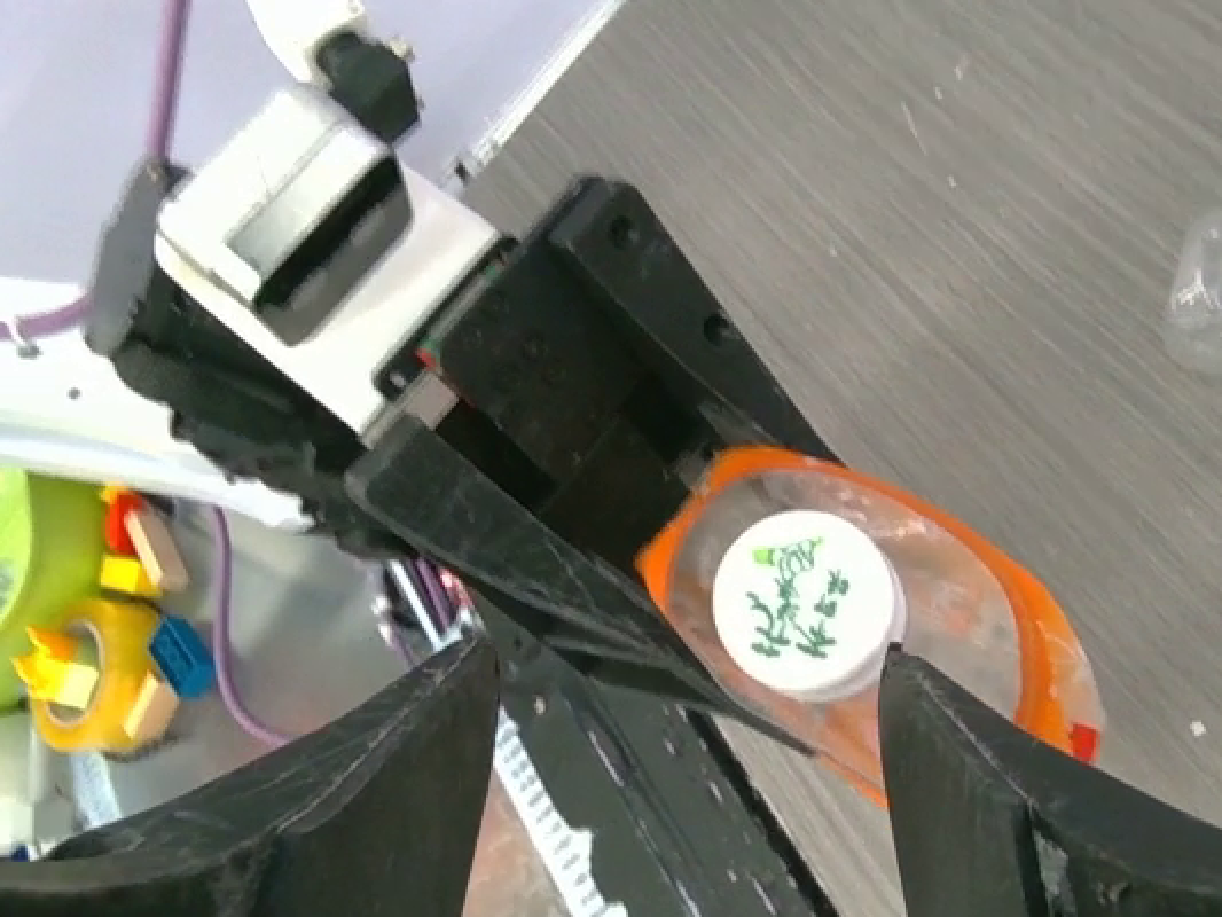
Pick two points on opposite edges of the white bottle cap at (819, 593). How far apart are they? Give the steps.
True span ≈ 2.9 cm
Endpoints: (743, 670), (872, 542)
Span in the image = √((872 − 743)² + (670 − 542)²) = 182 px
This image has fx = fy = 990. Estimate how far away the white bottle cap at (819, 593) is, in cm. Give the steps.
Distance = focal length × true span / span in the image = 990 × 2.9 / 182 = 15.8 cm
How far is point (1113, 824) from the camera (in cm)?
7.9
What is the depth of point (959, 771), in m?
0.097
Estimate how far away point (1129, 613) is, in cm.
45.4
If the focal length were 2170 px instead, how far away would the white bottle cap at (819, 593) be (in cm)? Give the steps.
Distance = focal length × true span / span in the image = 2170 × 2.9 / 182 = 34.6 cm
